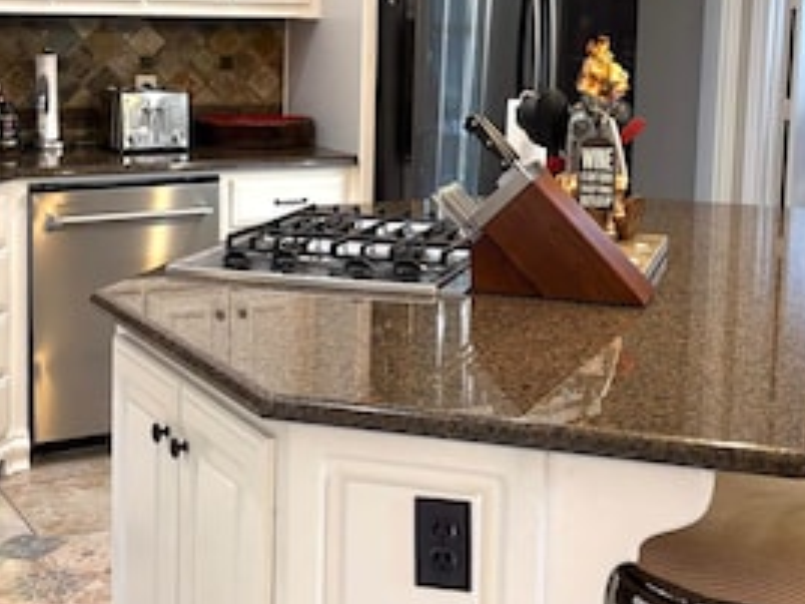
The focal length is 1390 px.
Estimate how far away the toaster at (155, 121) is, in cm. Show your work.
Endpoints: (110, 121), (191, 121)
Real span ~ 26.7 cm
Apparent span = 191 - 110 = 81 px
Distance from the camera = focal length * real span / apparent span = 1390 * 26.7 / 81 = 458.2 cm
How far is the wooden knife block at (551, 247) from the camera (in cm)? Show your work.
Endpoints: (470, 285), (653, 285)
Real span ~ 31.3 cm
Apparent span = 653 - 470 = 183 px
Distance from the camera = focal length * real span / apparent span = 1390 * 31.3 / 183 = 237.7 cm
